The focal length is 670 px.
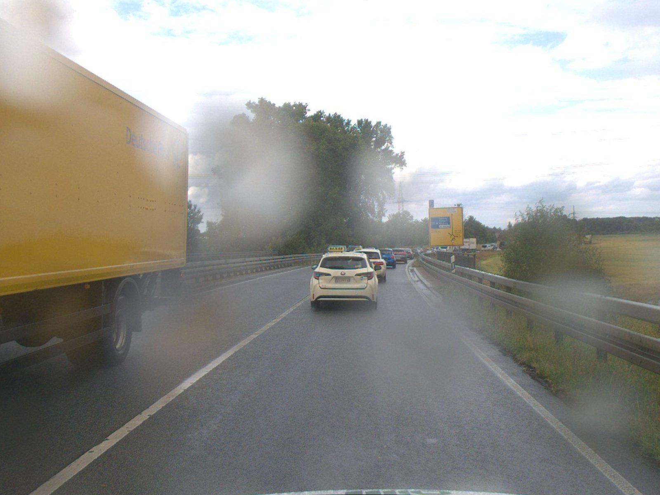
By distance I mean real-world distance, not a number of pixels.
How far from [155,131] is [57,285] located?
11.4 feet

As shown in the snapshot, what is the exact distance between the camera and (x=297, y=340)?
11.3 metres

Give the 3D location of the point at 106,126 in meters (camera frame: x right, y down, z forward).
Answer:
(-2.60, -1.35, 7.89)

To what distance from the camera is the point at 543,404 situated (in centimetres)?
666

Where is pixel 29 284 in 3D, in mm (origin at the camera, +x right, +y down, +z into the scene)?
(-2735, 322, 6228)

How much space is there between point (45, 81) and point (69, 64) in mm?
560

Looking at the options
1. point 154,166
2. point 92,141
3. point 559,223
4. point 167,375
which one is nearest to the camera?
point 92,141

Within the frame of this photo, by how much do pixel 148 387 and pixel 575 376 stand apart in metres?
4.83

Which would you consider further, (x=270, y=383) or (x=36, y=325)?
(x=270, y=383)

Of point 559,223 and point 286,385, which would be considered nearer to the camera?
point 286,385

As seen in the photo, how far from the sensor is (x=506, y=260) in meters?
19.8

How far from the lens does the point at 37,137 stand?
20.5 feet

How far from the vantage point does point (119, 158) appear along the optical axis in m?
8.26

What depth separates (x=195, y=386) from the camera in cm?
738

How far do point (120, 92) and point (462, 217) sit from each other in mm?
73429

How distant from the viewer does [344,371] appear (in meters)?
8.47

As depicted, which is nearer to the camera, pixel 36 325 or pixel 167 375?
pixel 36 325

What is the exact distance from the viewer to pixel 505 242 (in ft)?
72.1

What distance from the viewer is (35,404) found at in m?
6.44

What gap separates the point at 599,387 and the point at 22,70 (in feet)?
20.4

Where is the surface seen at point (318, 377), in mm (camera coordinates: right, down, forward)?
(-136, 1492, 8065)

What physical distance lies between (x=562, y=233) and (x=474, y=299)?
351 cm

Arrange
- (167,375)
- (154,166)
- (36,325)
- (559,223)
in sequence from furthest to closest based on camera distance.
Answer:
(559,223)
(154,166)
(167,375)
(36,325)
